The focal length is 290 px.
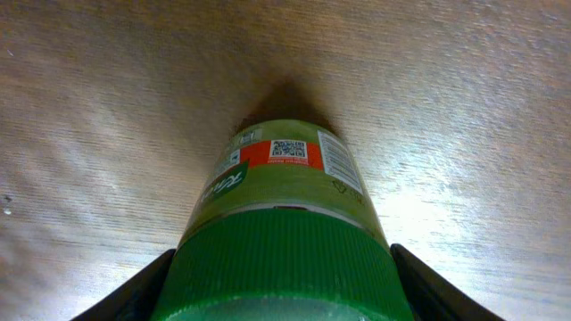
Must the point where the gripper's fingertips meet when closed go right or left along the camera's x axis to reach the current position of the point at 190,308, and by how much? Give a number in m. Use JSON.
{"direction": "left", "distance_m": 0.018}

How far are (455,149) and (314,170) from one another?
3.29 inches

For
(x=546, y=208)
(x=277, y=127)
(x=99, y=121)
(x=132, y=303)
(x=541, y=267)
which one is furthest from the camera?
(x=541, y=267)

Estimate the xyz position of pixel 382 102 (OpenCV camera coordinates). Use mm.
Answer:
(41, -25, 123)

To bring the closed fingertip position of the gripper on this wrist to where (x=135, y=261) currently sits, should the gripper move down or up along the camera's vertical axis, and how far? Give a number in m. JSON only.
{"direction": "down", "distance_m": 0.032}

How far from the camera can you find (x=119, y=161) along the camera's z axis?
14.4 cm

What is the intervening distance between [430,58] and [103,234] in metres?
0.20

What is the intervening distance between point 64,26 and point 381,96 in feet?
0.42

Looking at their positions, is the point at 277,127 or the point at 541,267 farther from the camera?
the point at 541,267

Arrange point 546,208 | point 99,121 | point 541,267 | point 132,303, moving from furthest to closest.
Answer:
point 541,267
point 546,208
point 99,121
point 132,303

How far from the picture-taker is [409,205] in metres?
0.15

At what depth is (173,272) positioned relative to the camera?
0.07 metres

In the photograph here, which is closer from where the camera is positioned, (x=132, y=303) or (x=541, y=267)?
(x=132, y=303)

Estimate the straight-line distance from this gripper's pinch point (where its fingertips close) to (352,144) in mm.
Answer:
65

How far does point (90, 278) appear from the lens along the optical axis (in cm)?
20.0

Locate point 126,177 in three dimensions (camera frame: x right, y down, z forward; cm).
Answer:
(-8.3, 0.9, 14.9)

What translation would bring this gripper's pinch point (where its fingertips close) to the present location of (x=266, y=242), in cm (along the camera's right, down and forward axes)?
(-0.4, -1.5, -3.1)

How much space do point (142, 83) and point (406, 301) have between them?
0.403ft

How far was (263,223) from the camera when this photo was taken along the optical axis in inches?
2.73

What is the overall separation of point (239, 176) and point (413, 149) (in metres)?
0.09

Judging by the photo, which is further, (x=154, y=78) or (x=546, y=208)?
(x=546, y=208)

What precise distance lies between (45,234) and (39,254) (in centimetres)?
2.4

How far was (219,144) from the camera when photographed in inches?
5.36

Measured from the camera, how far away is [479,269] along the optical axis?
18.2 cm

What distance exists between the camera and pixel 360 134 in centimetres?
13.1

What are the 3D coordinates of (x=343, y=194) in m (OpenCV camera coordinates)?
(0.017, 0.010, 0.085)

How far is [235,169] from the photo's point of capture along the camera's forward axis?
9.4cm
